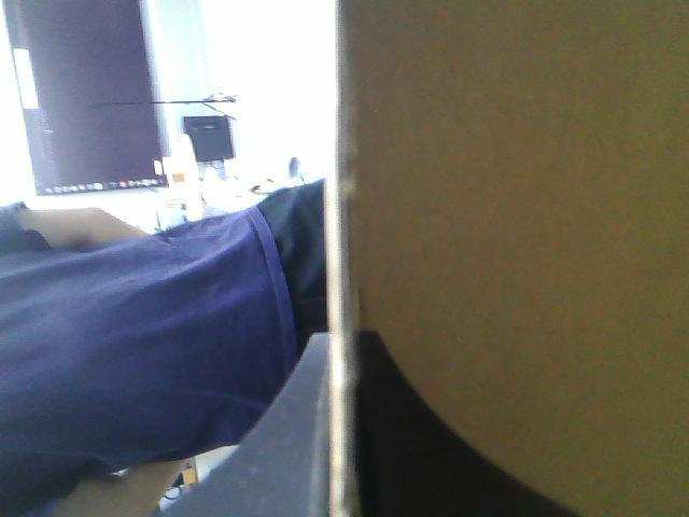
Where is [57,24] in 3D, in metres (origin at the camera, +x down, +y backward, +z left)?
(-1.569, -4.058, 2.131)

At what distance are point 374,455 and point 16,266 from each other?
32.53 inches

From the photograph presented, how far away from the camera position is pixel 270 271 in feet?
2.735

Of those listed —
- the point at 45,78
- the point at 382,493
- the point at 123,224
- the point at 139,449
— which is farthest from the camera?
the point at 45,78

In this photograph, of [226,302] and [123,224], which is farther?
[123,224]

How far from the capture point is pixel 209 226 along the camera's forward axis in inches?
35.44

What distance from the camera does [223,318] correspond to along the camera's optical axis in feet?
2.528

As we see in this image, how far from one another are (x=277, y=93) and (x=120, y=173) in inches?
57.41

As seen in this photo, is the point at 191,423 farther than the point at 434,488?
Yes

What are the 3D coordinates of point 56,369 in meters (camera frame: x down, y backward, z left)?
(0.169, -0.657, 0.346)

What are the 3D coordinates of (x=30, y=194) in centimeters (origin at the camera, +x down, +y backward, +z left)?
(-29.5, -422.2, 242.9)

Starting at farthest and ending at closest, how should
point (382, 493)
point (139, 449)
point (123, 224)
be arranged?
point (123, 224)
point (139, 449)
point (382, 493)

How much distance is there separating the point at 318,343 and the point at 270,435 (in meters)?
0.034

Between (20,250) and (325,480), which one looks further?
(20,250)

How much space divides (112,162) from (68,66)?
0.776 meters

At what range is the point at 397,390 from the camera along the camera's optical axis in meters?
0.090

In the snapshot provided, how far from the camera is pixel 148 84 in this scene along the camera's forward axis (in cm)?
426.3

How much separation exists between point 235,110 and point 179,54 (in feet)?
2.002

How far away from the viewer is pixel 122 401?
681 millimetres

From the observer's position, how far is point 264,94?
4.115 metres

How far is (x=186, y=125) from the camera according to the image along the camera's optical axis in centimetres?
429.7

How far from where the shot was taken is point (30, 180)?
4.213 meters

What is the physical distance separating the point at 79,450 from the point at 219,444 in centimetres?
18.9
